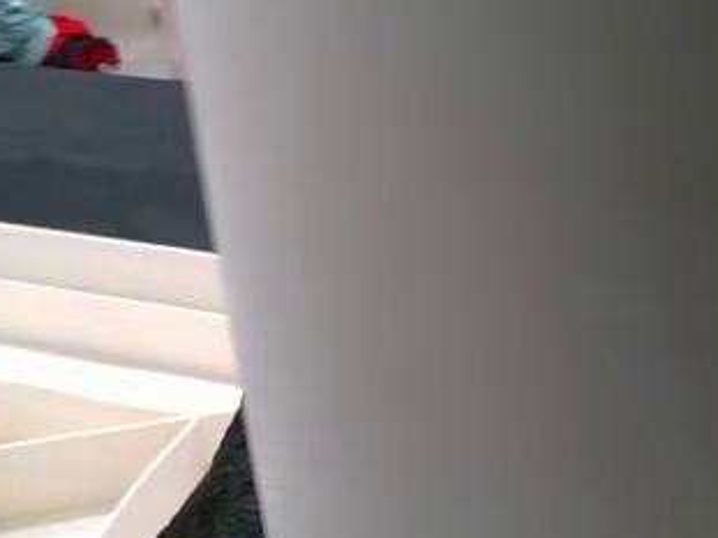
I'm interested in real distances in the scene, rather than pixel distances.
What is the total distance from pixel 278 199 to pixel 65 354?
35.7 centimetres

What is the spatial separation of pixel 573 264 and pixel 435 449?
0.046 feet

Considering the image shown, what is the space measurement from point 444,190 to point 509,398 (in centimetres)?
1.2

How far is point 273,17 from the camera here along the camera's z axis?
0.05m

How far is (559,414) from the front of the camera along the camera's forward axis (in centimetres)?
4.8

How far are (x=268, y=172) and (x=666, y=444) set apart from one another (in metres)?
0.03

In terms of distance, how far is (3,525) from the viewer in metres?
0.31

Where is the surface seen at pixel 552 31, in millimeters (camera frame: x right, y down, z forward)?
(8, -10, 41)

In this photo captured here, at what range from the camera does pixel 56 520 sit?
309 millimetres

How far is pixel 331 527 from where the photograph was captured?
59mm

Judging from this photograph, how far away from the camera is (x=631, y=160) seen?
0.137ft

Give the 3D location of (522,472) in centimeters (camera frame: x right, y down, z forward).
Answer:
(0.9, 1.1, 5.0)

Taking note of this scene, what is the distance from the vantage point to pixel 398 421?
5.2cm

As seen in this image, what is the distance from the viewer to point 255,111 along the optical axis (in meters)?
0.05

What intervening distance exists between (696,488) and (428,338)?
0.64 inches

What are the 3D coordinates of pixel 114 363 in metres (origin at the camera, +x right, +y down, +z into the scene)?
(-0.097, 0.038, 0.383)

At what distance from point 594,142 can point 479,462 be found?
0.063ft

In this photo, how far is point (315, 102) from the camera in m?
0.05
